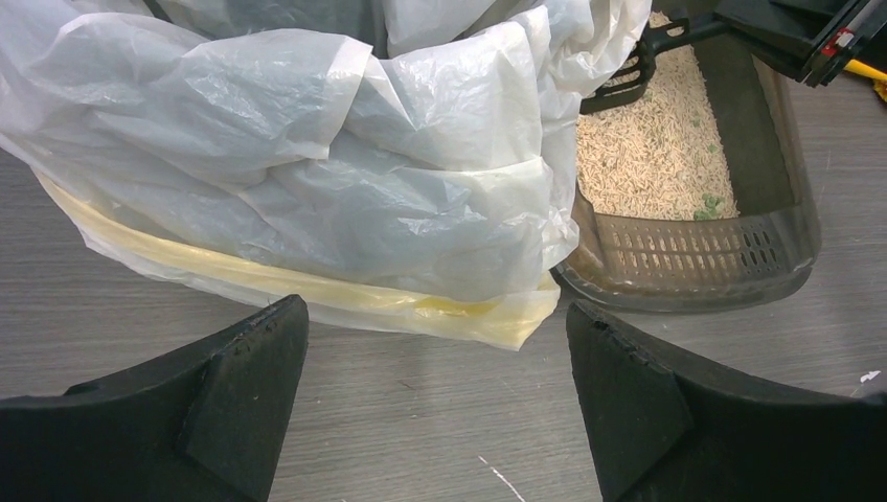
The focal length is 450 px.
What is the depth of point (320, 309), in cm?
17.6
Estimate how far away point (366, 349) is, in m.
0.35
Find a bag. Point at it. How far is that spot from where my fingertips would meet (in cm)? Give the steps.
Where the fingertips would meet: pixel (436, 308), depth ≈ 14.9 cm
Bag: pixel (266, 162), depth ≈ 12.7 cm
Forward = object depth - fingertip depth = 12.7 - 14.9 = -2.2 cm
Right of the fingertips ≈ -4.7 cm
Down from the fingertips ≈ -4.4 cm
Straight-line distance = √(forward² + right² + down²) = √((-2.2)² + (-4.7)² + (-4.4)²) = 6.8 cm
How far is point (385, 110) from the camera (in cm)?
12.2
